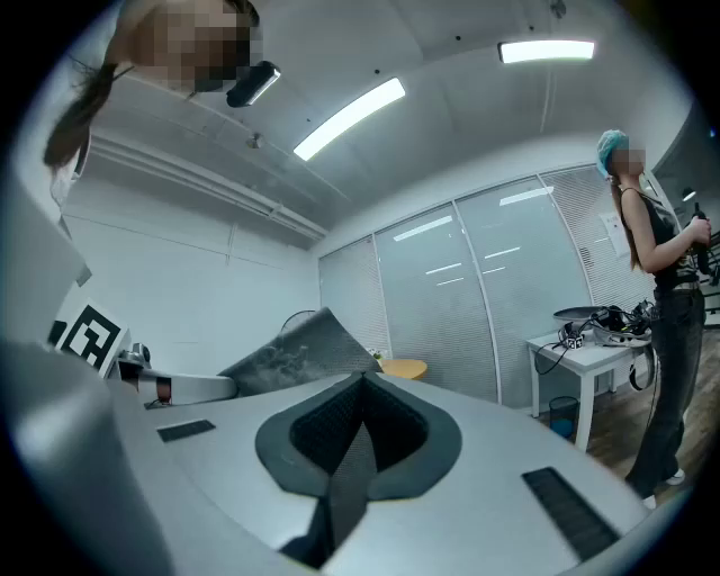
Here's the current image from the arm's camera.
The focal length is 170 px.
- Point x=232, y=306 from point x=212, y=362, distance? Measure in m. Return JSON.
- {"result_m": 0.681}
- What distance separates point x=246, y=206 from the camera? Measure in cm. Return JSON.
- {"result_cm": 178.9}
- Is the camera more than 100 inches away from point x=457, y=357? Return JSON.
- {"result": false}
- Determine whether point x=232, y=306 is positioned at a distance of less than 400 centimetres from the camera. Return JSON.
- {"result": true}
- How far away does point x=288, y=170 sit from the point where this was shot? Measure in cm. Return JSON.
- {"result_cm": 221.5}
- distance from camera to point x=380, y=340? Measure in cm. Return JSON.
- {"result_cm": 198.5}
